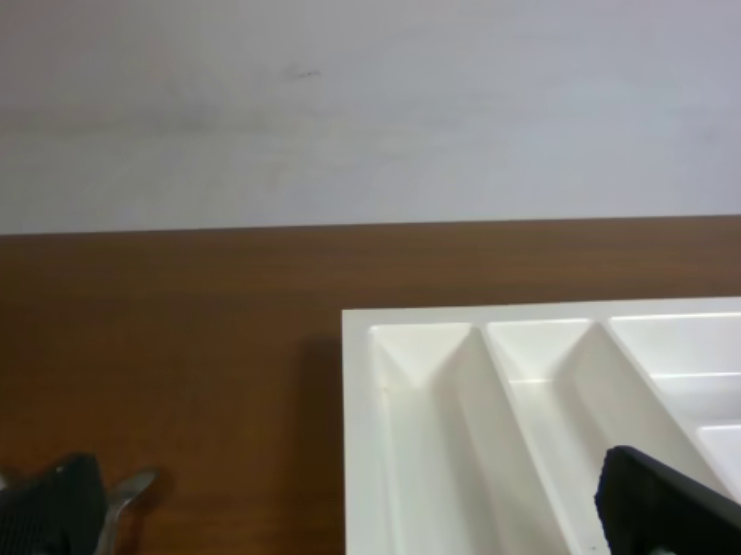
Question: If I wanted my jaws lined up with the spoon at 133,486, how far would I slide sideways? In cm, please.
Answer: 12 centimetres to the left.

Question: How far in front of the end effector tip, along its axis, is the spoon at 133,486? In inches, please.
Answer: 6 inches.

